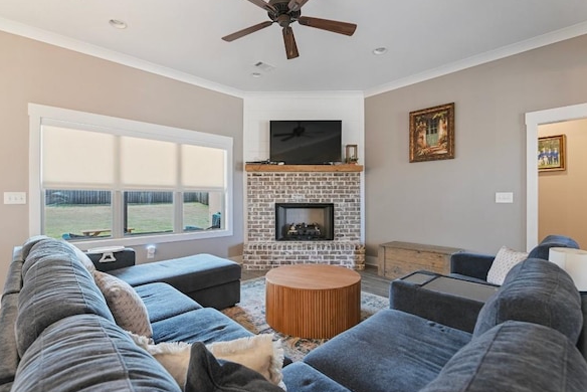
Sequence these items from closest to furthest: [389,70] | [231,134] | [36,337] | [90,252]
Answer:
1. [36,337]
2. [90,252]
3. [389,70]
4. [231,134]

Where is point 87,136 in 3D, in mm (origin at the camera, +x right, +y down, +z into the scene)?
(-2519, -732, 3602)

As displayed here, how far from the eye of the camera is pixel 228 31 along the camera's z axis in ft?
10.4

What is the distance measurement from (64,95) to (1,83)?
506 mm

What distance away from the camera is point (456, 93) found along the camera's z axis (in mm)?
3872

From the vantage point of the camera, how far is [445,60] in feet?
12.3

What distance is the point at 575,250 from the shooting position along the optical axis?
149cm

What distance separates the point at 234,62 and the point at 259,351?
3829mm

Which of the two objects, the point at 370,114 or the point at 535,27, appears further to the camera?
the point at 370,114

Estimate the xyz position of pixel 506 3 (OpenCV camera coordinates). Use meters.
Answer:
(1.96, -1.77, 2.61)

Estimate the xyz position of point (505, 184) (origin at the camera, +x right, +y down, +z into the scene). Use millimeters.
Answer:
(2626, -142, 3466)

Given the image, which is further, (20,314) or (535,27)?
(535,27)

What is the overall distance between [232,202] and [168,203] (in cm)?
99

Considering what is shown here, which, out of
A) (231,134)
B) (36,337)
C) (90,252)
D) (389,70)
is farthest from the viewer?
(231,134)

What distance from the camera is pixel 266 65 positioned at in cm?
397

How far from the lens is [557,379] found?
0.54 m

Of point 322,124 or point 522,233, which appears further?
point 322,124

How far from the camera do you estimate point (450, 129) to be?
3.91 metres

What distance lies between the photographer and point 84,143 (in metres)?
3.58

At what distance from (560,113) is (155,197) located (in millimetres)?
5123

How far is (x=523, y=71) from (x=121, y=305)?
178 inches

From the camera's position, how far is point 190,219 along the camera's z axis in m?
4.50

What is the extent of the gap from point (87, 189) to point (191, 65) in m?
2.09
